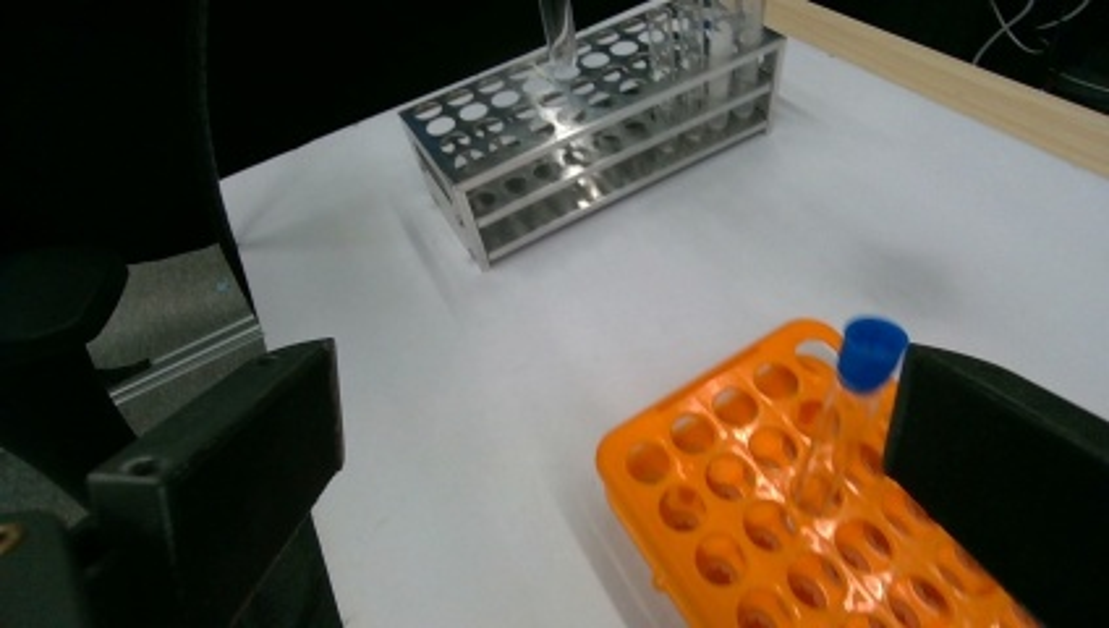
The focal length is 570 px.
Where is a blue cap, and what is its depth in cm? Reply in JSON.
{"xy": [874, 341], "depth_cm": 15.5}
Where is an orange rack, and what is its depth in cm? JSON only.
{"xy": [864, 569], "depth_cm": 19.4}
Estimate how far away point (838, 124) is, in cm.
42.1
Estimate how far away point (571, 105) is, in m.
0.358
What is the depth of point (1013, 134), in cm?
41.8
